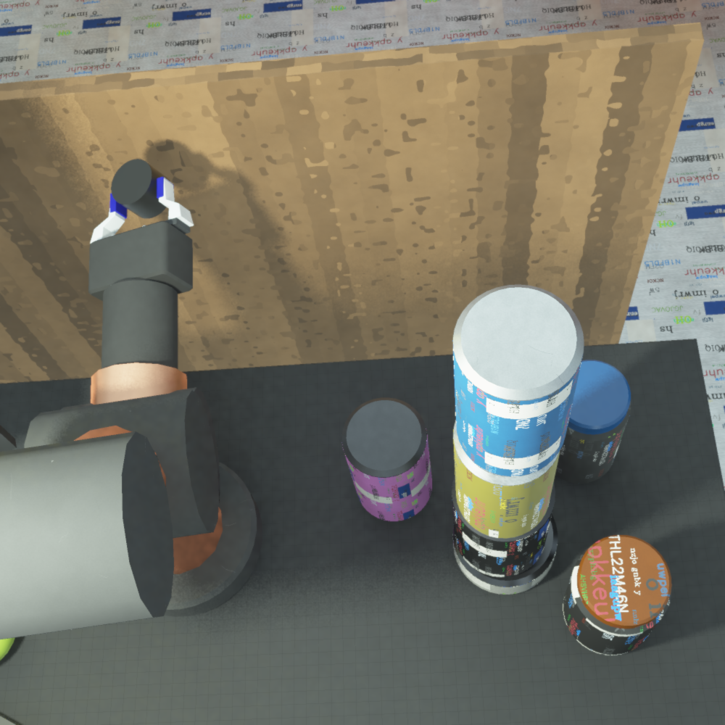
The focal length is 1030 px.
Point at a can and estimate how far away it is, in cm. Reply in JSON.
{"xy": [388, 458], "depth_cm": 78.6}
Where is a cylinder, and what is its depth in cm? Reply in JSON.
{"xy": [138, 188], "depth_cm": 91.2}
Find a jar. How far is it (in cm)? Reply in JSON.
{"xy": [594, 423], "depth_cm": 77.8}
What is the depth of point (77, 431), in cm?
70.9
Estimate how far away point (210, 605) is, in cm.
85.9
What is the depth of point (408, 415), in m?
0.799
